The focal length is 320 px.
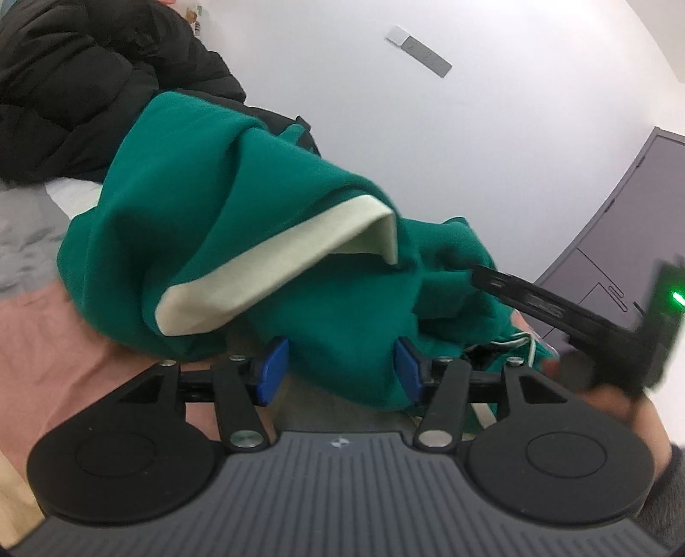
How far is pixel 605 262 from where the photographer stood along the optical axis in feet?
4.43

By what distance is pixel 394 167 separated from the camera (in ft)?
5.34

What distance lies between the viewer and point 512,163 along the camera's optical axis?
1.53m

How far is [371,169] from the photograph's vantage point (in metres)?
1.65

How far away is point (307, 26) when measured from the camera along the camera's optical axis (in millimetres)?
1301

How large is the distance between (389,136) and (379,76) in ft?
1.09

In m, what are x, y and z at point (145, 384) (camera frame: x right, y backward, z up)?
(-0.060, -0.081, -0.034)

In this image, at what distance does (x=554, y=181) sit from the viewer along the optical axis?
5.011 feet

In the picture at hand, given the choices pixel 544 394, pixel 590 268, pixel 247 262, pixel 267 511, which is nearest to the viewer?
pixel 267 511

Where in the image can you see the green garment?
[266, 223]

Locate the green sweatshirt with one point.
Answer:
(240, 223)

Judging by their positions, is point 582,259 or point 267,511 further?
point 582,259

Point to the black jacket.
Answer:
(77, 86)

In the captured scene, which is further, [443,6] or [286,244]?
[443,6]

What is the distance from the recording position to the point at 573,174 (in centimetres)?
148.1

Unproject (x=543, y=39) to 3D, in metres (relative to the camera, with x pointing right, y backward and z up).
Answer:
(1.099, -1.142, 1.279)

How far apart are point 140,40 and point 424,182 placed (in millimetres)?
1530

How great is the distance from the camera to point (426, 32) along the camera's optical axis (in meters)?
1.26

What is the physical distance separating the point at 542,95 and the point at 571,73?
275 mm

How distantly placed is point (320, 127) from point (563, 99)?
1.40m
